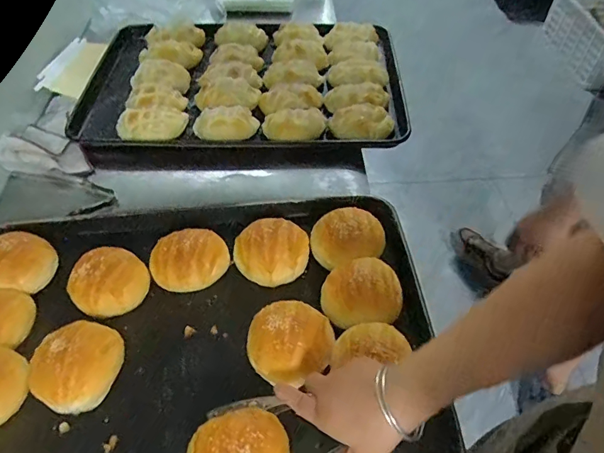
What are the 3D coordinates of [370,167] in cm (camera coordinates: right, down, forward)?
(27.0, -23.5, 174.9)

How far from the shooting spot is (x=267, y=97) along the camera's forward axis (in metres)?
0.760

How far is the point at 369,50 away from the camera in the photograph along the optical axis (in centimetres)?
85.3

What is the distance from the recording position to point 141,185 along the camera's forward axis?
68.8 centimetres

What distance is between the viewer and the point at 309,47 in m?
0.848

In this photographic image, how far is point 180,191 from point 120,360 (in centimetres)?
28.7

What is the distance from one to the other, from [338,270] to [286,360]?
0.123 meters

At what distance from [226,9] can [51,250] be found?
698 millimetres

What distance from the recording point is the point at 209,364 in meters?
0.526

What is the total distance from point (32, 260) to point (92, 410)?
0.682 ft

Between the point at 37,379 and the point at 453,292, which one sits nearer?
the point at 37,379

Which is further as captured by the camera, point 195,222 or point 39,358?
point 195,222

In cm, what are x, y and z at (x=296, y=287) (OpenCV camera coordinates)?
(-0.7, 8.1, 58.8)

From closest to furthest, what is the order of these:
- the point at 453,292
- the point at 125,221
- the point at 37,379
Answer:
the point at 37,379 → the point at 125,221 → the point at 453,292

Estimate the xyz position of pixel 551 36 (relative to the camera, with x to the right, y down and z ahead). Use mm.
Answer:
(1152, -879, 2044)

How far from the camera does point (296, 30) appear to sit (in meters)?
0.879

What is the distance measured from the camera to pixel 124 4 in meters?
0.868

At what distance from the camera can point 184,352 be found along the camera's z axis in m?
0.526

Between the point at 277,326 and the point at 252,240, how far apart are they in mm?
122

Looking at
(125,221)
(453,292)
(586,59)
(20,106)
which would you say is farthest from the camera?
(586,59)

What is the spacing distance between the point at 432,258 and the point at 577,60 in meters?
1.232

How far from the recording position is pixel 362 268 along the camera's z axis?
1.709ft
